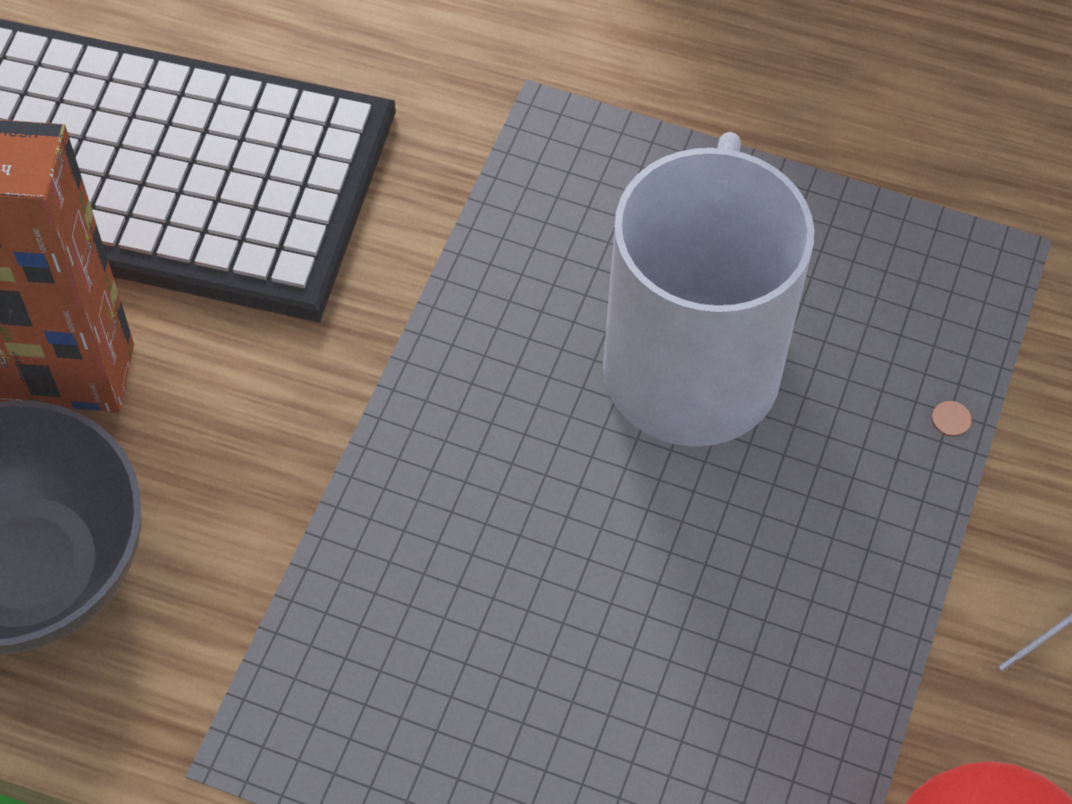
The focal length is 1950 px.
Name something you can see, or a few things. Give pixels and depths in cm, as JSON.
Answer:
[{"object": "coin", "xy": [951, 418], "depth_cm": 90.0}]

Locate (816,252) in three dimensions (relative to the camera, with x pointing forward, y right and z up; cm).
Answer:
(94.9, 13.7, 7.3)

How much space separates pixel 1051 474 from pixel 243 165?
1.348 feet

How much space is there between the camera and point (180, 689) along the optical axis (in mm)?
832

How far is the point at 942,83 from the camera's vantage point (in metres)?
1.003

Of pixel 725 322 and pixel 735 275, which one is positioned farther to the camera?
pixel 735 275

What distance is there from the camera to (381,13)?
1022 millimetres

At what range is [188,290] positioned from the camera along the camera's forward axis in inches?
36.53

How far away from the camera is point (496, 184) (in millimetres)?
966

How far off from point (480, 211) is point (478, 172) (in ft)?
0.079

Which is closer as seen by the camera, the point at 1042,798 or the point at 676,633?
the point at 1042,798

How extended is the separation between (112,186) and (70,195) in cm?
15.7

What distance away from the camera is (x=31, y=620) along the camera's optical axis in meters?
0.842

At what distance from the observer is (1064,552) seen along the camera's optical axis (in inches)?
34.25

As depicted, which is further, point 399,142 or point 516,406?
point 399,142

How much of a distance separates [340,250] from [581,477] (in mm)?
164

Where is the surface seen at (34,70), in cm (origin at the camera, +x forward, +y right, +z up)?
(98.2, -25.3, 16.7)

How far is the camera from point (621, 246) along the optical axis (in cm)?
81.0
